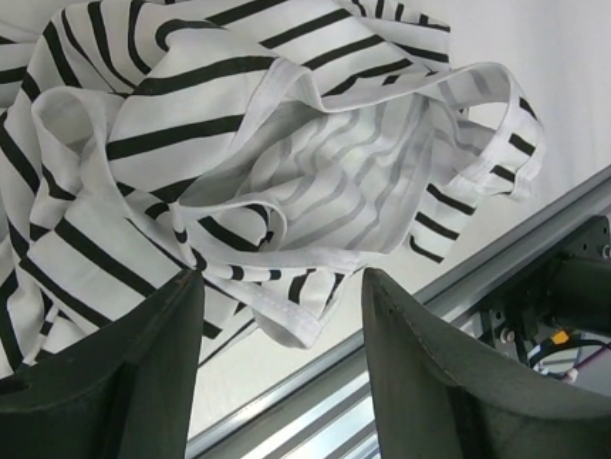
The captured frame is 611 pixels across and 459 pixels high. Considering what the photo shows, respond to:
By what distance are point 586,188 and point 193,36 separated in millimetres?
487

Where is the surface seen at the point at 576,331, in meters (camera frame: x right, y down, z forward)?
(0.244, 0.092, 0.514)

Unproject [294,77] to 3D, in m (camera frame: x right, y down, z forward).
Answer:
(-0.004, -0.056, 0.204)

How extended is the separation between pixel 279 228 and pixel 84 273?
8.3 centimetres

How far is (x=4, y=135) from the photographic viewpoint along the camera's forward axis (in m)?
0.191

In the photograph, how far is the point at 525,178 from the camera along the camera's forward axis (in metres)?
0.299

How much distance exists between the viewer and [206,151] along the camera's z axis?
178 mm

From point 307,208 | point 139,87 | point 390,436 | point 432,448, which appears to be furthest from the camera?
point 307,208

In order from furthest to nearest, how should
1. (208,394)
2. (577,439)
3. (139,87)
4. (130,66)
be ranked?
(208,394) > (130,66) > (139,87) > (577,439)

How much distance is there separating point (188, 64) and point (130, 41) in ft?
0.125

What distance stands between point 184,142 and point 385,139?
0.159 metres

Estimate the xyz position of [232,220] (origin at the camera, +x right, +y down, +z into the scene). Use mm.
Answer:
(-31, -4, 234)

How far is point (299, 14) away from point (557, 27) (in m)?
0.310

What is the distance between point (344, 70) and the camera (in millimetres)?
295

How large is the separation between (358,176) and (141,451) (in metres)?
0.228

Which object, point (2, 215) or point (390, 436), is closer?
point (390, 436)

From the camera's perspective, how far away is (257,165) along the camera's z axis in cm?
25.5

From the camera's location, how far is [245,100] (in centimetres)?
18.5

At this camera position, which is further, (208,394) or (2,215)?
(208,394)

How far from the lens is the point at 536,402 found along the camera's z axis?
64 mm

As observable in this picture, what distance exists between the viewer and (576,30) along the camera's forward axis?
0.498m

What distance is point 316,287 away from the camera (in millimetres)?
234

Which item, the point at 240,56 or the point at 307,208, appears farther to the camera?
the point at 307,208
